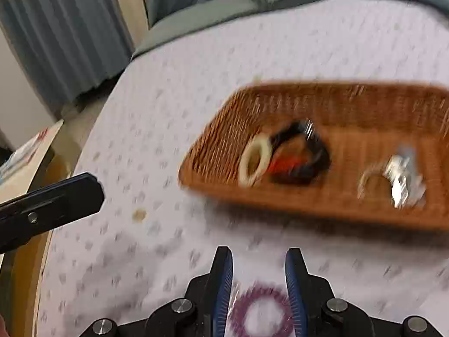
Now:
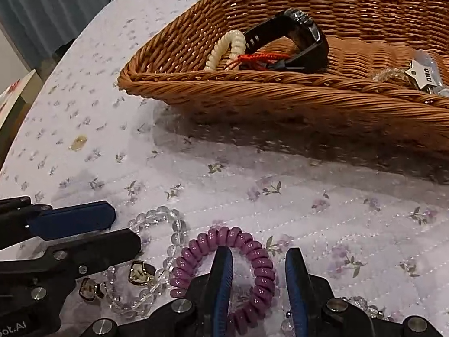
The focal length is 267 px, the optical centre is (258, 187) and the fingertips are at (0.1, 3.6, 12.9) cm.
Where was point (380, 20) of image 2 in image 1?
[373, 111]
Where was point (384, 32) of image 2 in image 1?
[376, 120]
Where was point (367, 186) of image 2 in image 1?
[356, 253]
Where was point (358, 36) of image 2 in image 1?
[355, 126]
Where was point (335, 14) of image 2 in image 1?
[338, 109]
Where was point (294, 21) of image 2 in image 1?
[304, 134]
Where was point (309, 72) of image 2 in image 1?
[317, 175]
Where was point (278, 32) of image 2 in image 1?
[293, 133]
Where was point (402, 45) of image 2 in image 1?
[389, 132]
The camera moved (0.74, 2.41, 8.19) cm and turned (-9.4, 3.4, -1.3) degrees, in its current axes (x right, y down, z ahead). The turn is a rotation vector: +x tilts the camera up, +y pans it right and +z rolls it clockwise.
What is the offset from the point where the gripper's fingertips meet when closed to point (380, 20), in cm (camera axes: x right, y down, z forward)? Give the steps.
Match in image 1: (373, 111)
Lens distortion: too large to triangulate
Estimated depth ≈ 19.5 cm
Right of the camera ≈ 11.5 cm
Down from the camera ≈ -15.7 cm
Offset = (right, down, depth) - fingertips = (11.5, -15.7, 19.5) - (0.1, 3.6, 12.9) = (11.4, -19.3, 6.6) cm
Between the fingers? no
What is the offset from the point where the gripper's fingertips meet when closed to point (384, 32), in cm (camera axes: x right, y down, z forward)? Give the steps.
Match in image 1: (376, 120)
Lens distortion: too large to triangulate
Estimated depth ≈ 20.0 cm
Right of the camera ≈ 11.9 cm
Down from the camera ≈ -14.6 cm
Offset = (right, down, depth) - fingertips = (11.9, -14.6, 20.0) - (0.1, 3.6, 12.9) = (11.8, -18.2, 7.1) cm
Between the fingers? no
